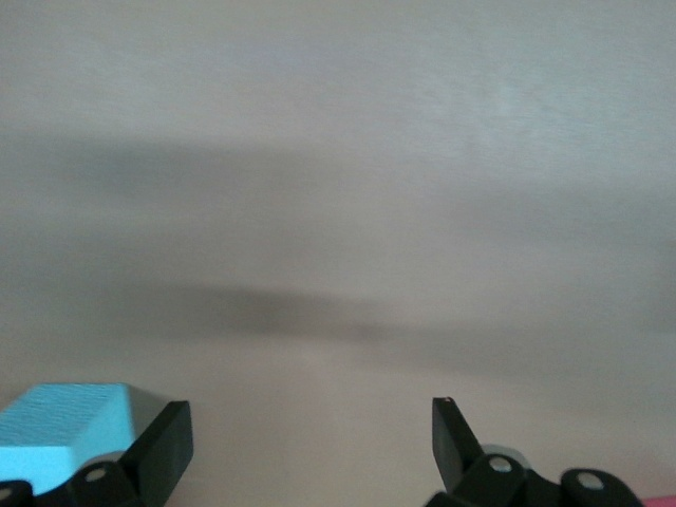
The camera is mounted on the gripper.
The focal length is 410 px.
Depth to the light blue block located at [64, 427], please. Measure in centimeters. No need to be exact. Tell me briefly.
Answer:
Measured from the camera, the light blue block located at [64, 427] is 22 centimeters away.
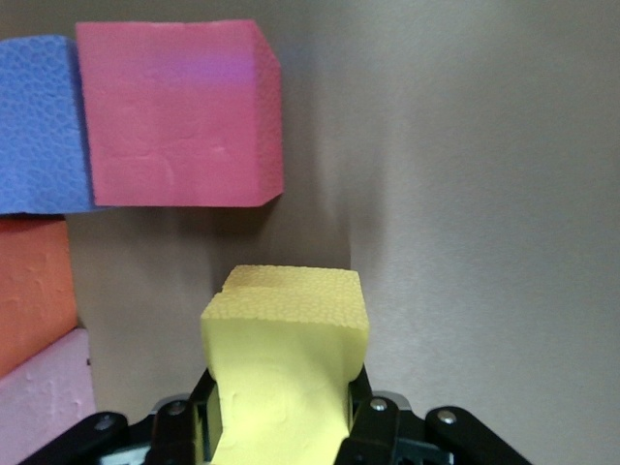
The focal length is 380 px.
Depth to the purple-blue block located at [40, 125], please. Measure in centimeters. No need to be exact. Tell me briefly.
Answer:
Measured from the camera, the purple-blue block located at [40, 125] is 13 centimeters away.
